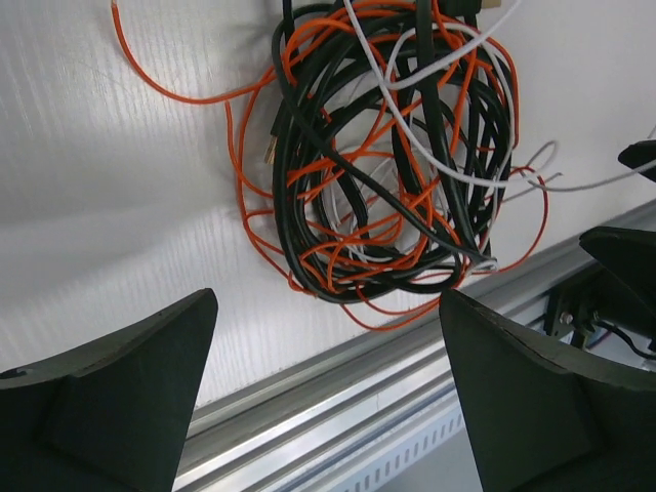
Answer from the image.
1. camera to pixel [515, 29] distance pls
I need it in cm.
24.7
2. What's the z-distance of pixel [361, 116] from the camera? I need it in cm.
20.6
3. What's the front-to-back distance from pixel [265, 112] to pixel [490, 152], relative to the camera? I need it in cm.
4.7
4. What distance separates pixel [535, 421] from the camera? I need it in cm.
8.0
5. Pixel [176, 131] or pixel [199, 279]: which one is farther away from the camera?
pixel [199, 279]
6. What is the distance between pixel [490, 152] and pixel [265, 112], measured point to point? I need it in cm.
12.7
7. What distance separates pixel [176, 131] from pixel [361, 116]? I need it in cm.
9.2
